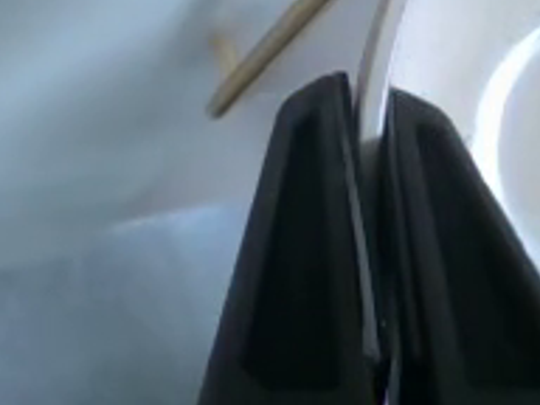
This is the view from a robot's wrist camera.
**the surface at 74,85 or the surface at 4,240 nearer to camera**
The surface at 74,85 is in front.

**I want to know how far the surface at 181,9 is from the camera. Round it.**
It's about 34cm away.

**how far away is the surface at 178,9 from the camera in this shot
Round it.**
About 34cm.

**Distance from camera to the surface at 524,74: does it exceed 30cm? Yes or no?**
No.

**How far away does the surface at 521,189 sit from the point where this was shot? Round it.**
Close to 16cm.

**The surface at 4,240 from the surface at 181,9, distance? Round it.**
Approximately 30cm.

**How far does the camera sit from the surface at 85,352? Round it.**
About 95cm from the camera.

